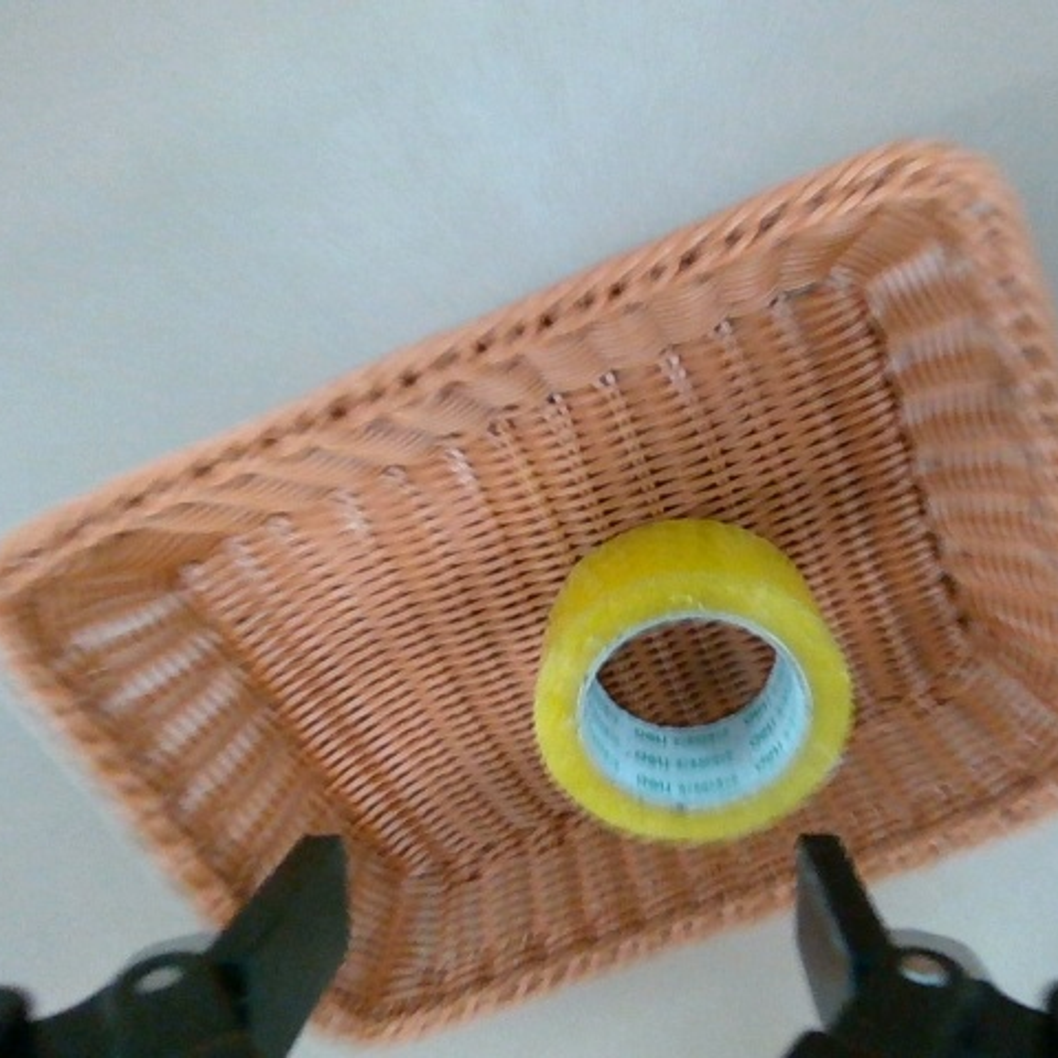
How wide is the tape, for grasping purposes? I need it in millimetres. Leave out the unit.
104
Distance from the brown basket at 278,629 to the tape at 719,781? I need it in millimetres. Leave out the unit.
183
